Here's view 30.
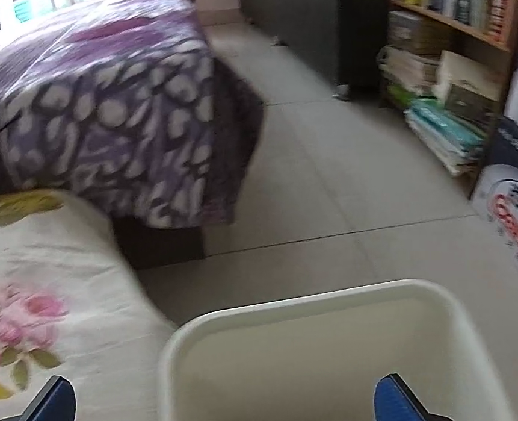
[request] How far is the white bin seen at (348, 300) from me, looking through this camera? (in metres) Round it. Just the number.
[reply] 0.26
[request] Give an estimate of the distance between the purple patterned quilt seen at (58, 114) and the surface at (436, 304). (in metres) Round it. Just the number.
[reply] 0.46
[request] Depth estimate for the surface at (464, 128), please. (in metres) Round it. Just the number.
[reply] 0.74
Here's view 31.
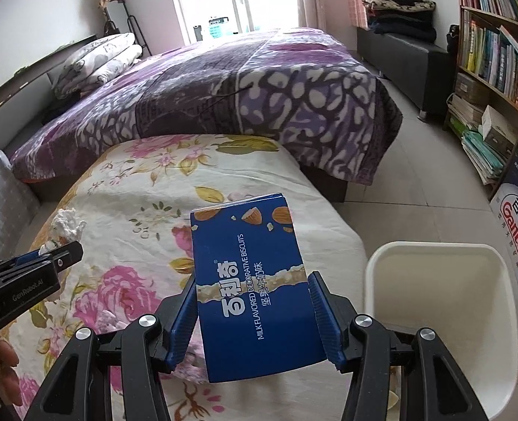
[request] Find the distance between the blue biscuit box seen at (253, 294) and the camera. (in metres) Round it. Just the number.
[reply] 0.10
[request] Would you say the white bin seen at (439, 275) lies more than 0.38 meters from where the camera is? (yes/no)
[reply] no
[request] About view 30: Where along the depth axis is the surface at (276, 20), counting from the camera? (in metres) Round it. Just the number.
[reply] 1.54
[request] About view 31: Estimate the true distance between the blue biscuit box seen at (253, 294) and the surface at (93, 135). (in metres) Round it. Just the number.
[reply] 0.69
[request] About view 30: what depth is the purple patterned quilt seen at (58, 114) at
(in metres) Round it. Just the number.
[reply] 0.41
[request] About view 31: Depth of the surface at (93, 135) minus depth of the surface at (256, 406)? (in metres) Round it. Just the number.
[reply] 0.38
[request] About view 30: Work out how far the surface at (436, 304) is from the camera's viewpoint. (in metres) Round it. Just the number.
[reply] 0.26
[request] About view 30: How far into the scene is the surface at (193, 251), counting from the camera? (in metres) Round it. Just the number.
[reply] 0.63
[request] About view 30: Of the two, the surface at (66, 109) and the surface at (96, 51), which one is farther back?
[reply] surface at (96, 51)
